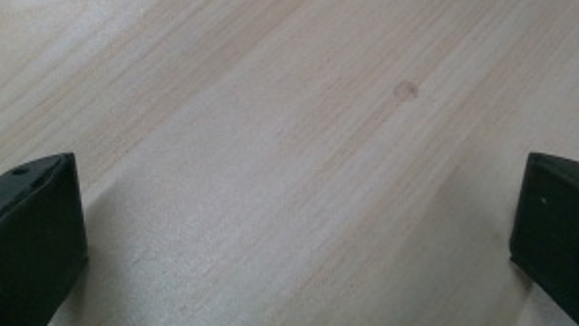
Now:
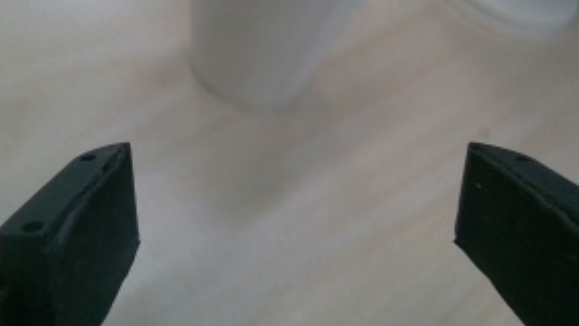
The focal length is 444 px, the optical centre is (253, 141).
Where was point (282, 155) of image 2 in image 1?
hidden
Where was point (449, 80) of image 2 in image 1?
[338, 11]
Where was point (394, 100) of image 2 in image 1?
[237, 81]
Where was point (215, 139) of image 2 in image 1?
out of view
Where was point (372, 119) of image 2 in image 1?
[196, 130]
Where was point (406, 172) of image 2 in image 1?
[262, 217]
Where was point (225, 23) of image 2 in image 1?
out of view
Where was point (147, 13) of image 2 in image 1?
out of view
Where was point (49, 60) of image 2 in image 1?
out of view
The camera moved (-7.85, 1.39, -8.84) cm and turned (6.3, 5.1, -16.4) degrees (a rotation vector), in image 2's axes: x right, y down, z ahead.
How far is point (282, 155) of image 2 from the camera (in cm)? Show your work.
In image 1: hidden, so can't triangulate
Depth ≈ 18.0 cm
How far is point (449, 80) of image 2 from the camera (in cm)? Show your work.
In image 1: (338, 11)
Lens distortion: small
Without the rotation = (338, 11) rotated by (-6.3, -5.1, 16.4) degrees = (322, 86)
Shift in x = 322 - 449 = -127 px
Pixels from centre = 322 - 253 = 69 px
Depth = (focal length × move right - pixels from centre × move ahead) / shift = (444 × (-7.85) - 69 × (-8.84)) / (-127) = (-3485.4 - (-609.96)) / (-127) = -2875.44 / (-127) = 22.6 cm
